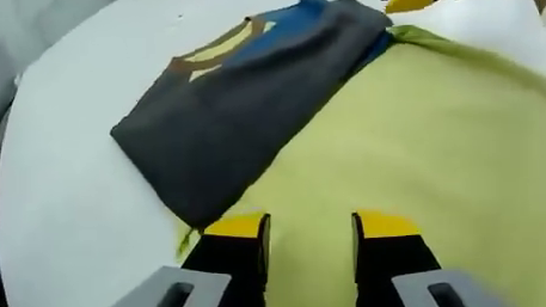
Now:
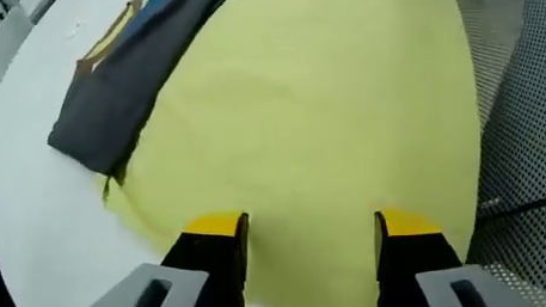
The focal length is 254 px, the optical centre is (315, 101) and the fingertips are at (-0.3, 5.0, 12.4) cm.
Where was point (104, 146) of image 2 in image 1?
[193, 184]
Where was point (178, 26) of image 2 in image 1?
[315, 74]
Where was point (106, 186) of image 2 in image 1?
[186, 238]
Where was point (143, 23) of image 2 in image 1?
[270, 52]
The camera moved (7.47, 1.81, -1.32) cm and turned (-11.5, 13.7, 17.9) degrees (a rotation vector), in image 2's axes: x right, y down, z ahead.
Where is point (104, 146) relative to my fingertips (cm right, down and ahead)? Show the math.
Same point in image 1: (193, 184)
Lens distortion: too large to triangulate
Depth ≈ 15.4 cm
Right of the camera ≈ -17.5 cm
Down from the camera ≈ 3.7 cm
From the fingertips = (right, down, depth) − fingertips = (-17.5, 3.7, 15.4) − (-0.3, 5.0, 12.4) = (-17.2, -1.3, 3.0) cm
Would closing now pinch that exact spot? no
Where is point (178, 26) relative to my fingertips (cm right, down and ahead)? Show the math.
Same point in image 1: (315, 74)
Lens distortion: too large to triangulate
Depth ≈ 22.8 cm
Right of the camera ≈ -14.2 cm
Down from the camera ≈ -7.7 cm
From the fingertips = (right, down, depth) − fingertips = (-14.2, -7.7, 22.8) − (-0.3, 5.0, 12.4) = (-13.9, -12.7, 10.4) cm
Would closing now pinch that exact spot? no
